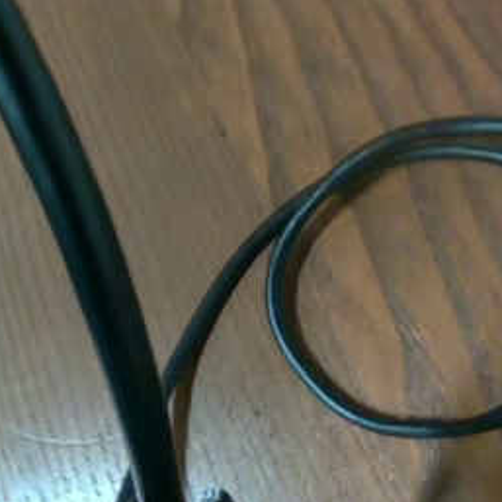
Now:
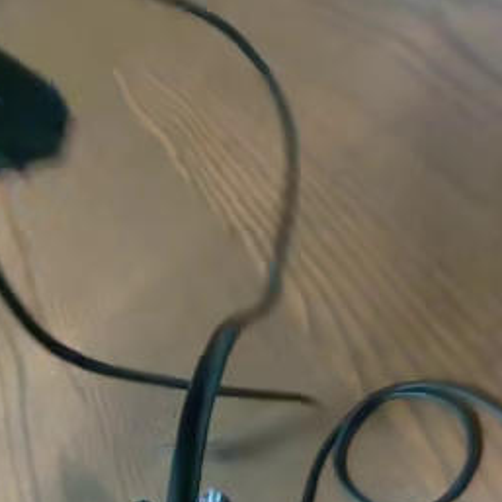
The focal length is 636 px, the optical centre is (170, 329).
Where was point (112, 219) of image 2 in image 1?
out of view
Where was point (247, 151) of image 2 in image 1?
out of view
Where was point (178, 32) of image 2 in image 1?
out of view
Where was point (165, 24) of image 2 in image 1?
out of view
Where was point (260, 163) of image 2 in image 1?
out of view
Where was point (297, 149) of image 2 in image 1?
out of view
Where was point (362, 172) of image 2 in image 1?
out of view
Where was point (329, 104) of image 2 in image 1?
out of view
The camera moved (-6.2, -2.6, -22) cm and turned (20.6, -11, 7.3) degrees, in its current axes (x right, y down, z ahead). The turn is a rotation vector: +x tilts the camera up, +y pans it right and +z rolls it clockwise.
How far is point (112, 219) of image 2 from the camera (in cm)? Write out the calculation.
Match in image 1: out of view, so can't triangulate
Depth by eye: about 63.7 cm
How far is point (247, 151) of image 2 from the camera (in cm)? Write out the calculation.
Match in image 1: out of view, so can't triangulate
Depth by eye: about 57.4 cm
